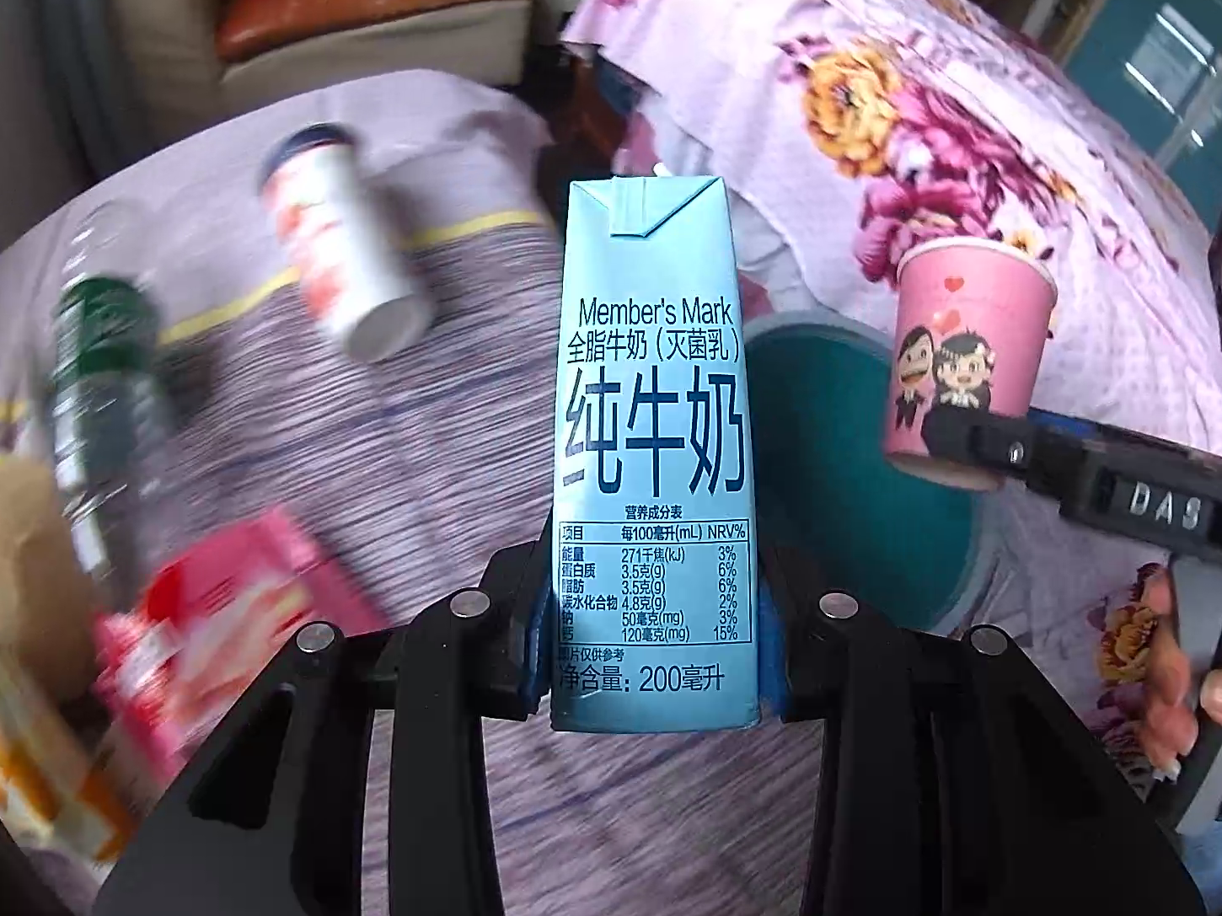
Q: Give your best guess for how wide the pale blue packet is. [centimetres] Number only.
A: 4
